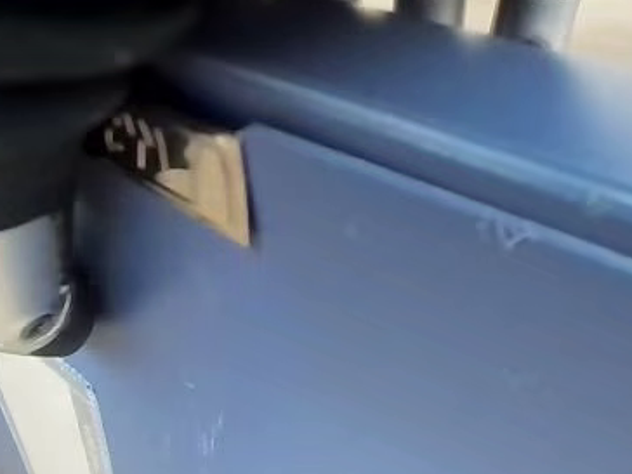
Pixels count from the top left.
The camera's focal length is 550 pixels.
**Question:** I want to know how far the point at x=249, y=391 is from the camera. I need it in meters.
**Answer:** 0.096

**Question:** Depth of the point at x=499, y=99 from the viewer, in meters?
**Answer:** 0.066

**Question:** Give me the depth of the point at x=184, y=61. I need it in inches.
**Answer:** 2.9

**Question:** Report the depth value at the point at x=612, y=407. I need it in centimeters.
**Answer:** 6.4

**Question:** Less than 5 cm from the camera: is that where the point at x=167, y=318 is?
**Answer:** no

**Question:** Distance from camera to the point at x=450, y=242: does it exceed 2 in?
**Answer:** yes

